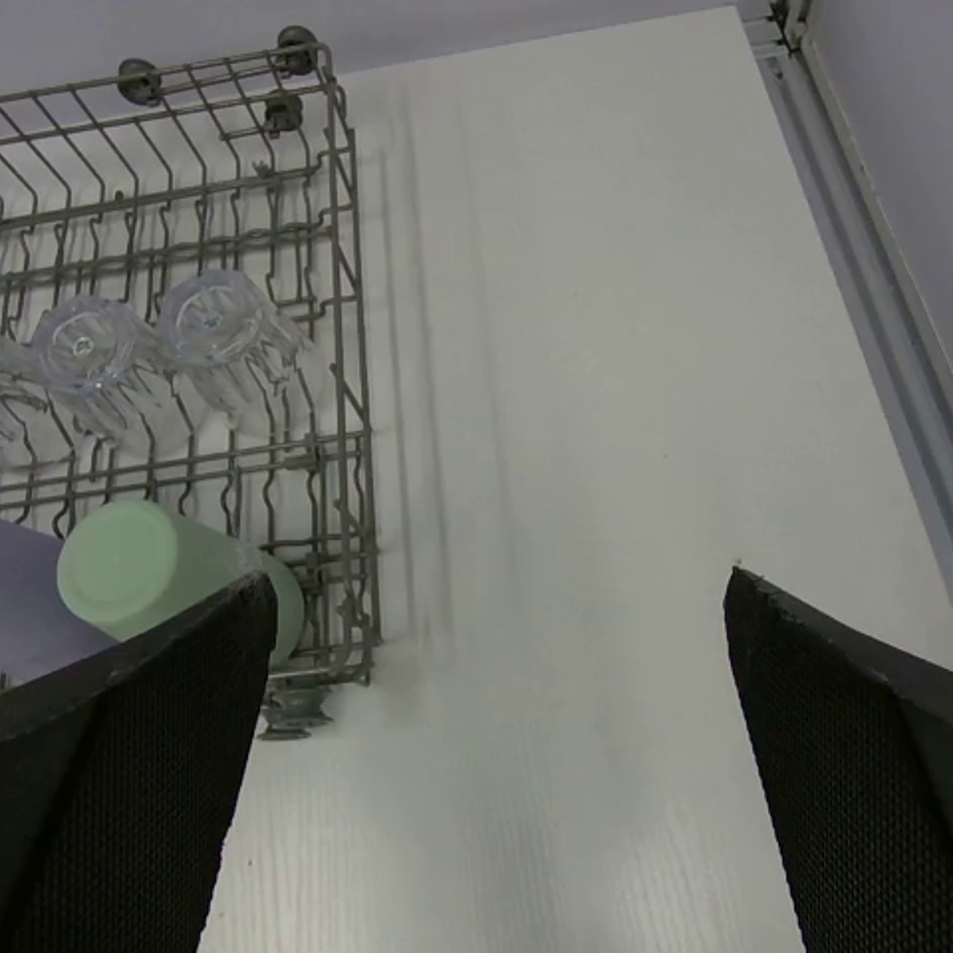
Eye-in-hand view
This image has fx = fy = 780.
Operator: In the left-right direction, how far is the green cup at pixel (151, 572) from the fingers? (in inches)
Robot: left 6.2in
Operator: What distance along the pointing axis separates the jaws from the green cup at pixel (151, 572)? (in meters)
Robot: 0.114m
